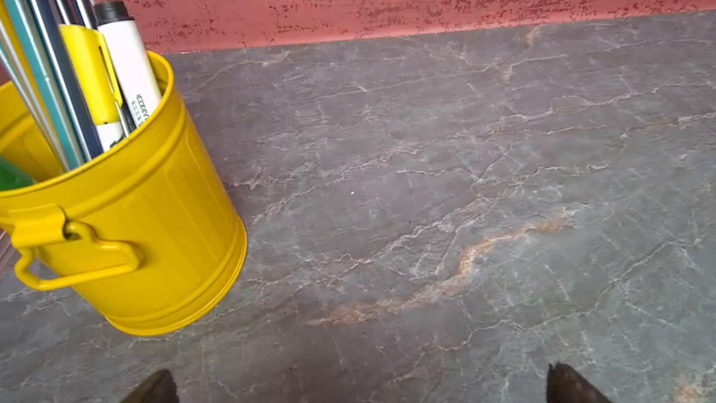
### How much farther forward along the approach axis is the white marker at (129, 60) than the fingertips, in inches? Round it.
5 in

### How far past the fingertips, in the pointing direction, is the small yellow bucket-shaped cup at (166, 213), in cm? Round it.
8 cm

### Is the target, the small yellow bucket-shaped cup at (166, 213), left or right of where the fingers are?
left

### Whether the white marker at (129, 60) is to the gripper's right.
no

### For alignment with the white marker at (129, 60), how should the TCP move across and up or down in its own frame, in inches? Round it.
4 in left, then 2 in up

